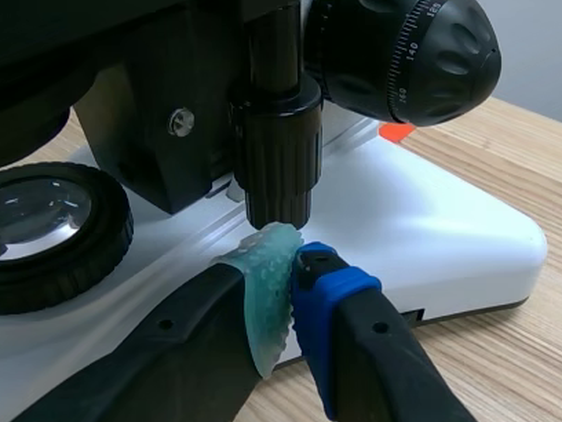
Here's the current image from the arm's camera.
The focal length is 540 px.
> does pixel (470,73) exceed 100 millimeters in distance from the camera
Yes.
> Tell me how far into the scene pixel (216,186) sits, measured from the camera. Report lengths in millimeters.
It's 215 millimeters away.
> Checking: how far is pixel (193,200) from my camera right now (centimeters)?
That's 20.9 centimeters.
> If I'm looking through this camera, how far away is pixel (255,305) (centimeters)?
Close to 11.5 centimeters.
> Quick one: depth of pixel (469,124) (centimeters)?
38.1 centimeters.
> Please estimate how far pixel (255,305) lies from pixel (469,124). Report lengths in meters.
approx 0.313 meters
